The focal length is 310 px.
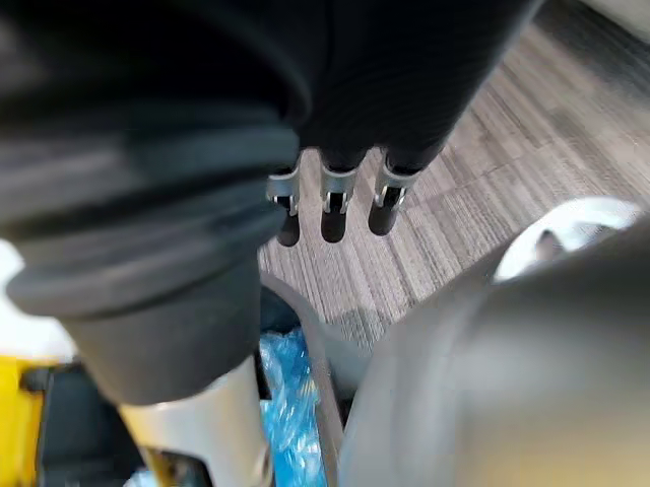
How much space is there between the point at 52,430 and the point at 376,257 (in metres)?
0.53

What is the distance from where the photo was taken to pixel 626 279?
7.3 cm

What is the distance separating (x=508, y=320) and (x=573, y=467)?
1.57 inches

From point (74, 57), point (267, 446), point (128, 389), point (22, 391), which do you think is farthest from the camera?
point (22, 391)

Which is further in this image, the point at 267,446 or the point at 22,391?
the point at 22,391

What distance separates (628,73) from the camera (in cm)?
54.1

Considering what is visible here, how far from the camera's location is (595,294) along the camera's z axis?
7.8 cm

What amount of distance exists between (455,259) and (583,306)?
51.5cm

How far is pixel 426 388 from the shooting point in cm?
12.2

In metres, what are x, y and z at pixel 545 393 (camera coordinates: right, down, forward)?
(0.059, 0.035, 0.078)

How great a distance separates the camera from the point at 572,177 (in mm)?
525

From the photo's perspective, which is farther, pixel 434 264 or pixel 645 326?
pixel 434 264

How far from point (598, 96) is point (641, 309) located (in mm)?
723

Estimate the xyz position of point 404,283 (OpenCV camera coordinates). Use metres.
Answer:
(0.168, 0.052, 0.584)

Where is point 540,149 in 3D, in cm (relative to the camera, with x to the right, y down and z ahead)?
(41.4, -19.7, 56.4)

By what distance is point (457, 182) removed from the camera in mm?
609

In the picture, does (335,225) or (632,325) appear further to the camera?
(335,225)

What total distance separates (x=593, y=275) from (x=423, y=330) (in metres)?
0.07

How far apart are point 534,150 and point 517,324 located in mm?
625

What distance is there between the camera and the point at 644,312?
67mm

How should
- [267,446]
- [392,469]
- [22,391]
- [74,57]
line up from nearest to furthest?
[74,57] < [267,446] < [392,469] < [22,391]

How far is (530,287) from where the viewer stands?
0.10 m

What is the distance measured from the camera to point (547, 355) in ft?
0.27
